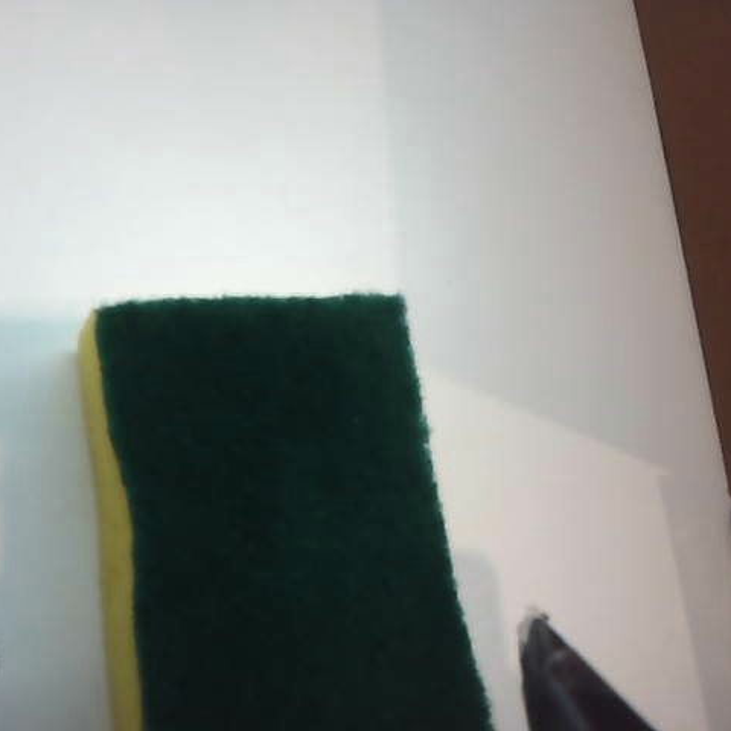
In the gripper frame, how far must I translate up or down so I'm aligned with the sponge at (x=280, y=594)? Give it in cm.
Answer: down: 2.1
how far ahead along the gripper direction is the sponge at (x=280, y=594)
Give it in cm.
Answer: 2.8
